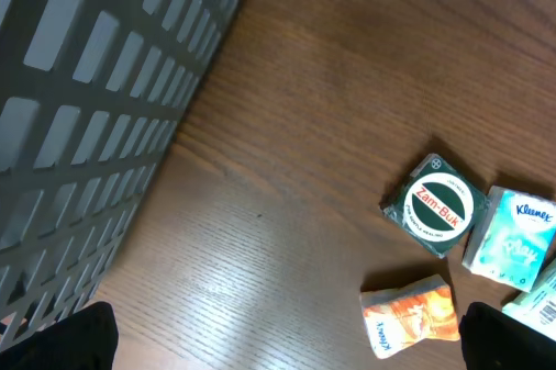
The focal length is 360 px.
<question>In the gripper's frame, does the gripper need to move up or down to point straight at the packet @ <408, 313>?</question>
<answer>It's down.</answer>
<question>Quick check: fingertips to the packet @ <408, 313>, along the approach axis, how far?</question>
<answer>Close to 0.148 meters.</answer>
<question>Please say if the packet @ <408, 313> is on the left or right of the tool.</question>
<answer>Right, that's it.</answer>
